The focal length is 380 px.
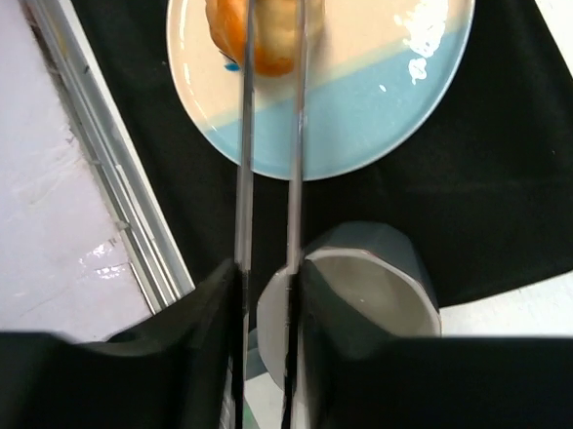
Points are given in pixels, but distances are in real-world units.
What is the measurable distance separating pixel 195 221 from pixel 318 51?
0.158 m

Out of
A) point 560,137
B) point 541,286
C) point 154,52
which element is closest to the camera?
point 560,137

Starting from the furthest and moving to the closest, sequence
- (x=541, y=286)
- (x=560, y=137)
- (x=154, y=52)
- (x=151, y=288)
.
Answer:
1. (x=151, y=288)
2. (x=154, y=52)
3. (x=541, y=286)
4. (x=560, y=137)

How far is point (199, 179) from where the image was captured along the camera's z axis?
303 millimetres

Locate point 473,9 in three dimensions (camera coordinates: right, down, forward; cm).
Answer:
(11.0, -12.1, 22.6)

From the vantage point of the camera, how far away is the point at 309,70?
26.1cm

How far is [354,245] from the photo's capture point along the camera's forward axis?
0.174 meters

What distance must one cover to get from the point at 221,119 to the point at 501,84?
186mm

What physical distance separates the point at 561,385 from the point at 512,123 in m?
0.234

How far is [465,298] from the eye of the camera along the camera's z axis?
248 mm

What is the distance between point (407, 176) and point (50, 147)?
0.322m

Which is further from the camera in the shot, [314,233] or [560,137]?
[314,233]

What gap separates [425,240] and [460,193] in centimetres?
3.7

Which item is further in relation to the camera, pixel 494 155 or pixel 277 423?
pixel 277 423

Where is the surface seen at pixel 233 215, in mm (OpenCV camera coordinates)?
(-41, 1, 297)

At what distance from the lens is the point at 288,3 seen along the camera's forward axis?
0.710 ft

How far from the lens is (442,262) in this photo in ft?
0.814

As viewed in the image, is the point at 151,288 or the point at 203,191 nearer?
the point at 203,191

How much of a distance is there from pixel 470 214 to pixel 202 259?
202mm

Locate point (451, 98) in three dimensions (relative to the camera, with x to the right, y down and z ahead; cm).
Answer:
(10.1, -7.1, 23.5)

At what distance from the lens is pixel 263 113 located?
276 mm

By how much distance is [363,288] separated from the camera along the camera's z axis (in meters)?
0.164

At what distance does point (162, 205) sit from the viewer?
0.320 metres
